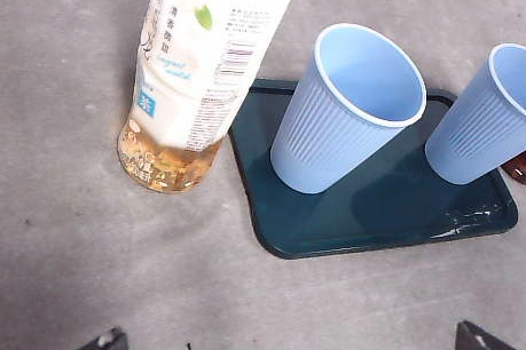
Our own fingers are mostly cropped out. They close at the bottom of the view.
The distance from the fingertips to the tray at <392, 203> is 33 cm.
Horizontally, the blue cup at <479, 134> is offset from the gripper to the right.
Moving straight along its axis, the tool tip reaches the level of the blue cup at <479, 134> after 31 cm.
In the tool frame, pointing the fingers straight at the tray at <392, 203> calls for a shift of 8 cm to the right and 7 cm down.
